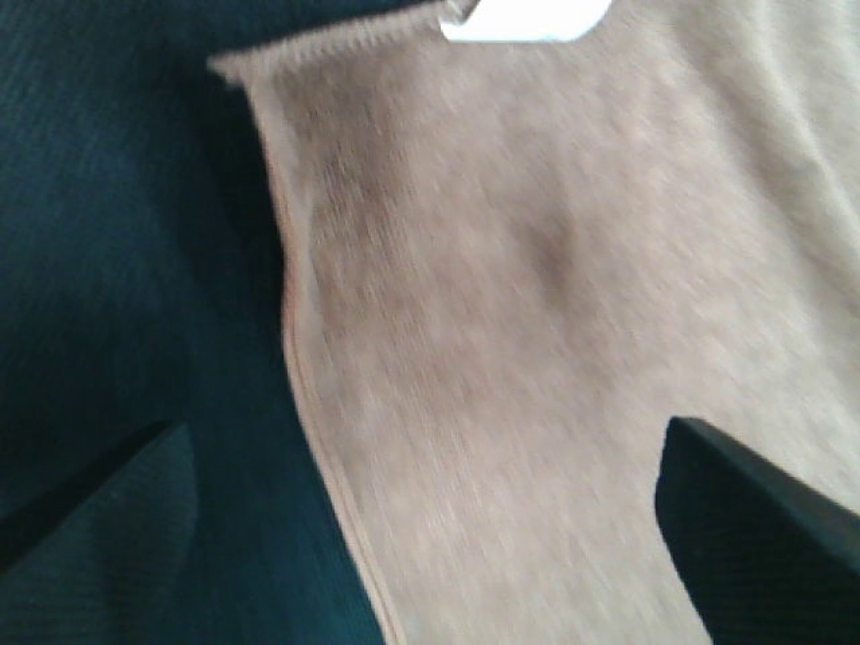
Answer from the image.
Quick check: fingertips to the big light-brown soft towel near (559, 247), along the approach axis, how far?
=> 5.4 cm.
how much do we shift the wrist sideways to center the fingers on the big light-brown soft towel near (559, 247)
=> Right: 3.3 cm.
